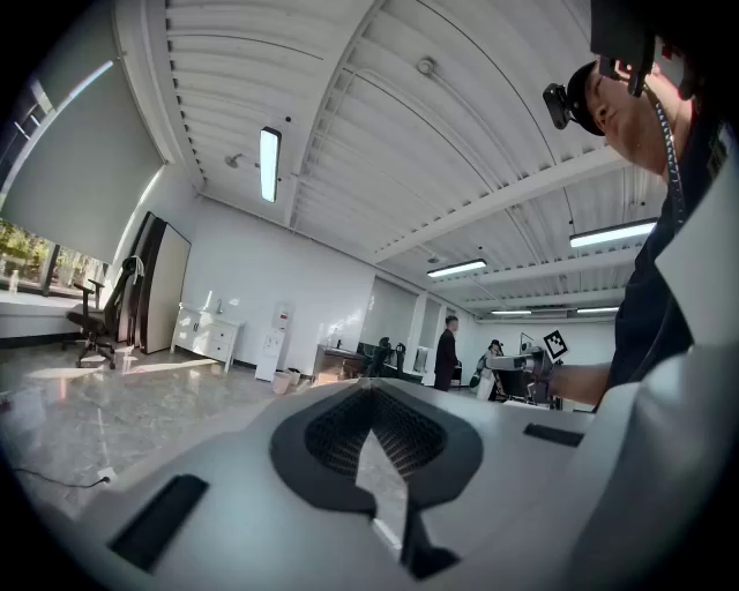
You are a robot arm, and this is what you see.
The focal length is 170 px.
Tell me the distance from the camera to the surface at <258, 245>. 2.98 m
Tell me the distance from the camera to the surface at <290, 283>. 3.26 m
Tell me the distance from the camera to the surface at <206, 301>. 2.45 m
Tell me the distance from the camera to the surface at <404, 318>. 4.75 m
